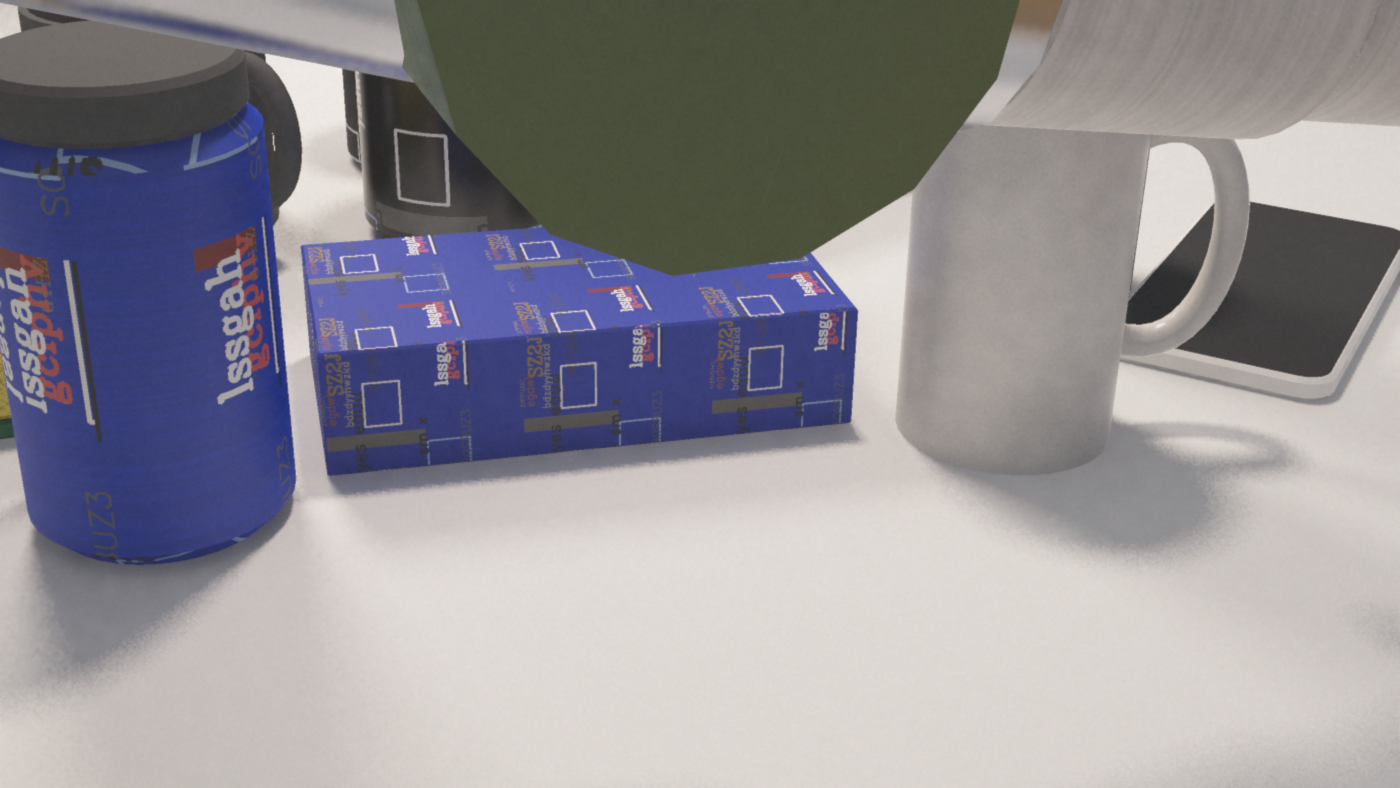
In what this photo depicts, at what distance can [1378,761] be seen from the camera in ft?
1.336

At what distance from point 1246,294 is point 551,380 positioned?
0.262 meters

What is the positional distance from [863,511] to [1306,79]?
0.192m

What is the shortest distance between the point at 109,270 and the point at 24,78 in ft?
0.159

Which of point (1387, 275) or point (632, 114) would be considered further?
point (1387, 275)

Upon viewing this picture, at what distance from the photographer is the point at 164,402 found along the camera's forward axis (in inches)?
17.60

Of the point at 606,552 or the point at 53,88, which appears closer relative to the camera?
the point at 53,88

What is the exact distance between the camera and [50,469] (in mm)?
458

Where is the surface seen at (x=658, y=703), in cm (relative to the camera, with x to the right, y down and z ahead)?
(-1.0, 7.3, 42.2)

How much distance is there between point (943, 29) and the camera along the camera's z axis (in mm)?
292

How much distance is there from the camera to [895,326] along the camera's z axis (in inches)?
24.41

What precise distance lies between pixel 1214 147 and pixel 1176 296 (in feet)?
0.385

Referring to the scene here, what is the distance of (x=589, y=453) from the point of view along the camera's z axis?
532 millimetres

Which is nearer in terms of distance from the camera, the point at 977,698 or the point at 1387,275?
the point at 977,698

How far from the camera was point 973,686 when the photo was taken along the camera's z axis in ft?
1.411

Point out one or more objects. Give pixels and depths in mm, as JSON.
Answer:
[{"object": "mug", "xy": [1039, 291], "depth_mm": 499}, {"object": "jar", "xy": [139, 294], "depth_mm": 433}]

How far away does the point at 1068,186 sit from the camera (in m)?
0.486

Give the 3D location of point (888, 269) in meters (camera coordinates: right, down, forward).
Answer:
(0.070, -0.046, 0.667)
